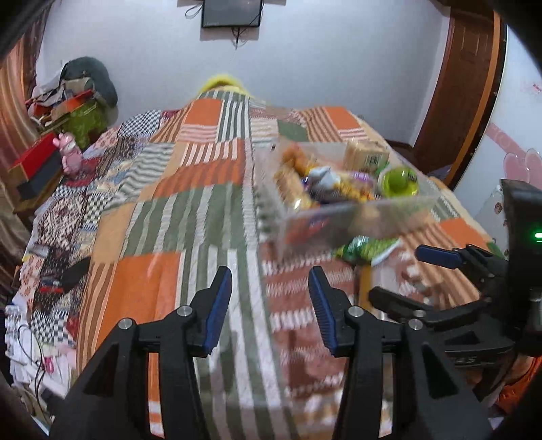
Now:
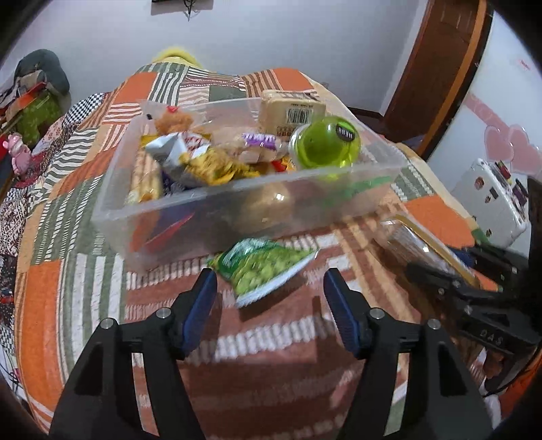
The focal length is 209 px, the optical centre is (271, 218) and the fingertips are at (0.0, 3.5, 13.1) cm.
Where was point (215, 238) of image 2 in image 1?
[334, 237]
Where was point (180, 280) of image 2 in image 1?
[312, 264]
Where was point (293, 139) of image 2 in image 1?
[380, 178]
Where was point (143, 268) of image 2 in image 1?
[282, 257]
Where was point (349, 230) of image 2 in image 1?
[407, 237]
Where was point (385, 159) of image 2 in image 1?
[424, 192]
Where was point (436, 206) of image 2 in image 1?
[461, 226]
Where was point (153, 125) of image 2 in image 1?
[278, 154]
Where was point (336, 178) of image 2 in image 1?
[401, 204]
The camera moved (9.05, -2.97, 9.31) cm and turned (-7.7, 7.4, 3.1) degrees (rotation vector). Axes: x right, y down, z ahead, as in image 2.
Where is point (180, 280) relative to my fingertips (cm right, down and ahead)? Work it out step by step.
In image 1: (312, 264)
Lens distortion: too large to triangulate
Estimated depth ≈ 14.7 cm
Right of the camera ≈ -7.1 cm
Down from the camera ≈ 4.8 cm
Offset = (right, down, depth) − fingertips = (-7.1, 4.8, 14.7) − (0.0, 3.5, 13.1) = (-7.1, 1.3, 1.6) cm
Would closing now pinch that exact spot? no
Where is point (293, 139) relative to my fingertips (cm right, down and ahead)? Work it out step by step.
In image 1: (380, 178)
Lens distortion: too large to triangulate
Estimated depth ≈ 15.9 cm
Right of the camera ≈ 1.8 cm
Down from the camera ≈ -6.4 cm
Offset = (right, down, depth) − fingertips = (1.8, -6.4, 15.9) − (0.0, 3.5, 13.1) = (1.8, -9.9, 2.8) cm
Would closing now pinch that exact spot? no
